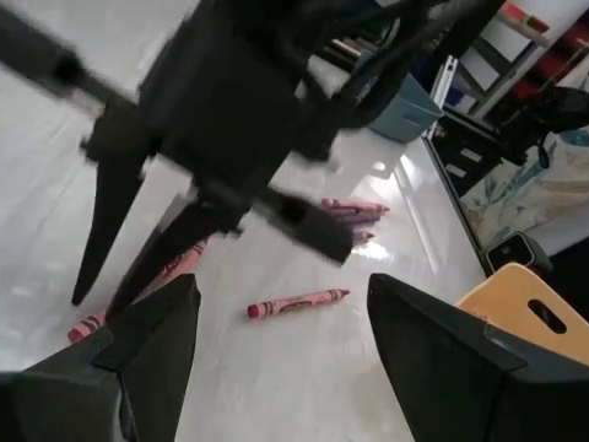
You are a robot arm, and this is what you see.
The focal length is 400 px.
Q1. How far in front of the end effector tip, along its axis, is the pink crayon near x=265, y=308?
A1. Approximately 13.3 centimetres.

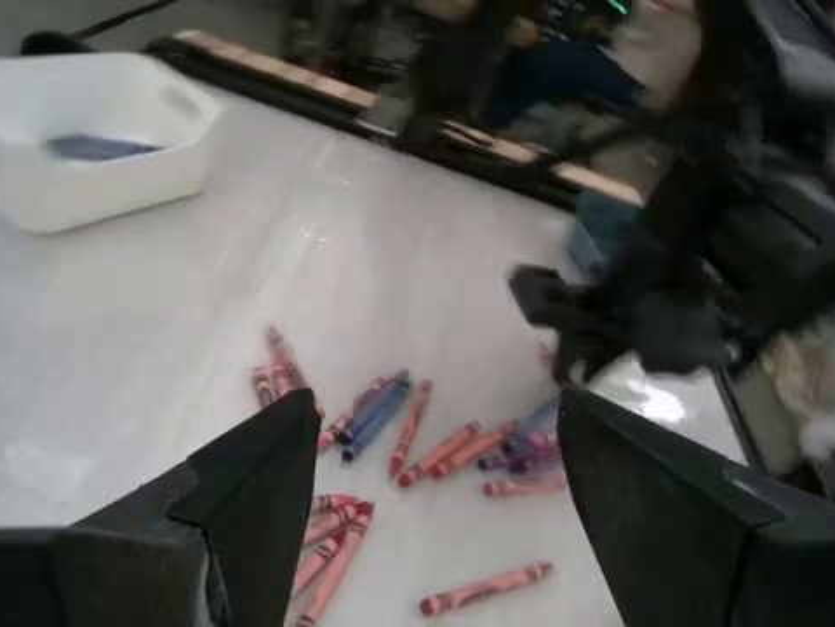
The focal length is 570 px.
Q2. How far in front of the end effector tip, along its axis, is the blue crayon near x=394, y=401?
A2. Approximately 27.4 centimetres.

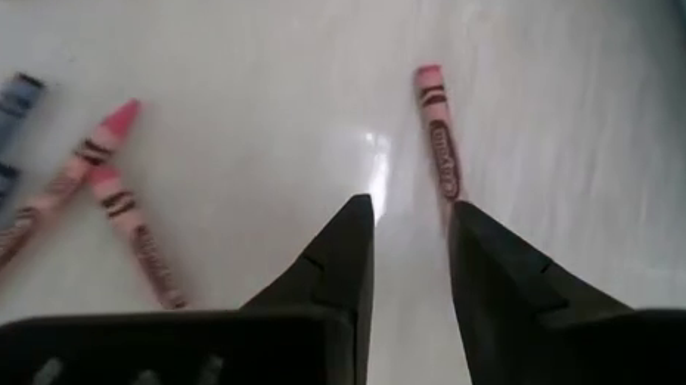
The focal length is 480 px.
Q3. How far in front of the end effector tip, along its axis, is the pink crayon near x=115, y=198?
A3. Approximately 5.0 centimetres.

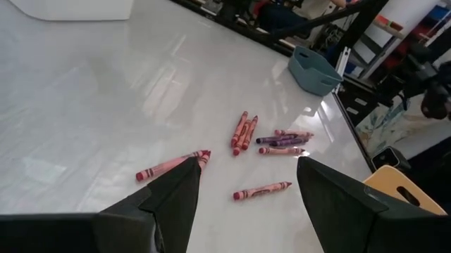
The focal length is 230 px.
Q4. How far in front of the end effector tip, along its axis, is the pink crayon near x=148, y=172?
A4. Approximately 10.9 centimetres.

